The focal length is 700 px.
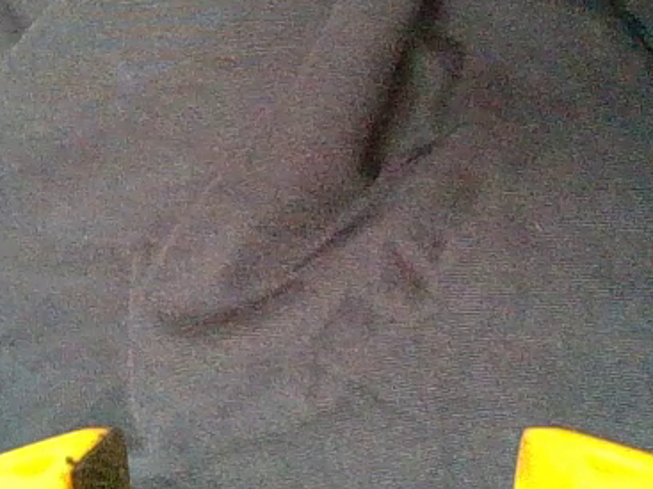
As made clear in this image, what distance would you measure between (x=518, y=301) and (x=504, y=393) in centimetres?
2.2

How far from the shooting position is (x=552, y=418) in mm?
158

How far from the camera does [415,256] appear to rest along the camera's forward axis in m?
0.178

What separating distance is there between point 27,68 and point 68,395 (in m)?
0.130

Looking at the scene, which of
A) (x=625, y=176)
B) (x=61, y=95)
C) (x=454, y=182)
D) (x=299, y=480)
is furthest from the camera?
(x=61, y=95)

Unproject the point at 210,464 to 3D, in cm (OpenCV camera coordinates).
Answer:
(-3.4, 6.5, 21.2)

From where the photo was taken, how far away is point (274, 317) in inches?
7.93

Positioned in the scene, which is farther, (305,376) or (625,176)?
(305,376)

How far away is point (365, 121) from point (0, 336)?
177mm

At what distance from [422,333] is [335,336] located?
2.6cm

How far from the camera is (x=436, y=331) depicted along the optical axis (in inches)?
6.86

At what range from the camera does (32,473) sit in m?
0.078

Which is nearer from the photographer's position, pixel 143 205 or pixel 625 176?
pixel 625 176

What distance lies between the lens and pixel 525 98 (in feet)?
0.538

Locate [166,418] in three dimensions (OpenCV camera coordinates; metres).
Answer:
(-0.050, 0.055, 0.223)

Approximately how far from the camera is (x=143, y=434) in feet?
0.748

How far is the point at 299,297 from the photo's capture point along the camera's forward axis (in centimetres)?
19.7

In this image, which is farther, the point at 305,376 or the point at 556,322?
the point at 305,376

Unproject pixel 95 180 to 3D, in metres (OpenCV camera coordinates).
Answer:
(-0.083, -0.023, 0.248)

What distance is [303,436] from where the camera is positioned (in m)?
0.194

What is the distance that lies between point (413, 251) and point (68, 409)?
0.476 ft

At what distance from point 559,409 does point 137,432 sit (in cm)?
13.6

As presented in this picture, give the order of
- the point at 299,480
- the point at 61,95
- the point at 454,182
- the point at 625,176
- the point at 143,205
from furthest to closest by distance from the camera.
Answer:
the point at 61,95 → the point at 143,205 → the point at 299,480 → the point at 454,182 → the point at 625,176
